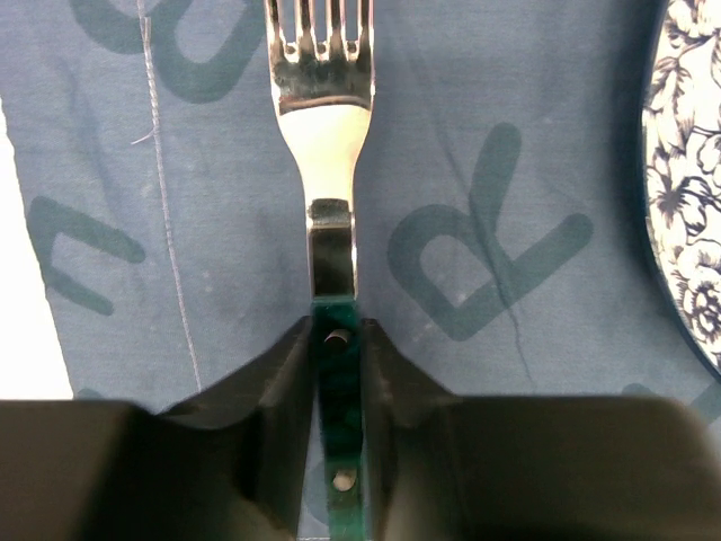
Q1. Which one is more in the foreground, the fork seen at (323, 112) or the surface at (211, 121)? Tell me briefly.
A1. Pretty sure it's the fork seen at (323, 112).

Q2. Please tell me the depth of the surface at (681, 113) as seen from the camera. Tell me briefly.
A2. It's about 11.2 cm away.

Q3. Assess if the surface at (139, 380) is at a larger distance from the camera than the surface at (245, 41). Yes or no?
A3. Yes.

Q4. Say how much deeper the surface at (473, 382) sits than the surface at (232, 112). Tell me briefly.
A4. Close to 2.0 cm.

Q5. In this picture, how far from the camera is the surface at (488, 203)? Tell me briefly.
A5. About 13.4 cm from the camera.

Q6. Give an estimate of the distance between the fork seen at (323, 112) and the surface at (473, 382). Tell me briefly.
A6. I get 10.0 cm.

